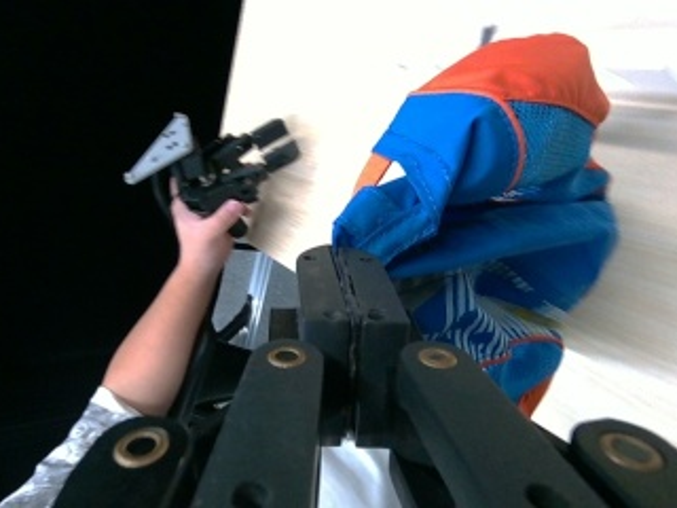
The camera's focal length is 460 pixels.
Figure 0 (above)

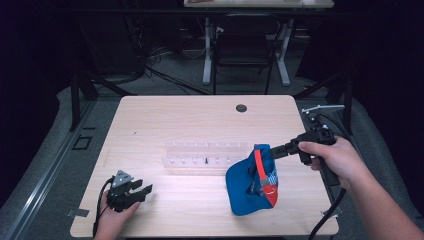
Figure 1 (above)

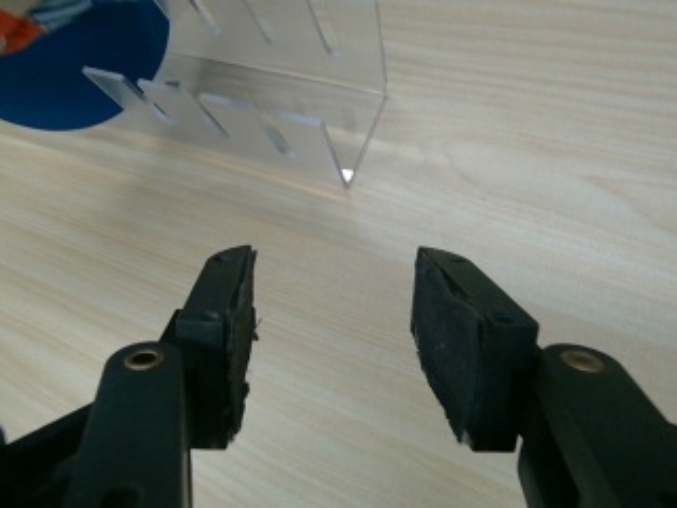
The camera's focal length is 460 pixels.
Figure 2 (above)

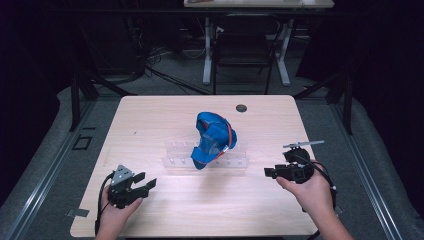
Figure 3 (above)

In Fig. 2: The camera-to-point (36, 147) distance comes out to 31.3 centimetres.
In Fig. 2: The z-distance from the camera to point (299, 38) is 27.0 centimetres.
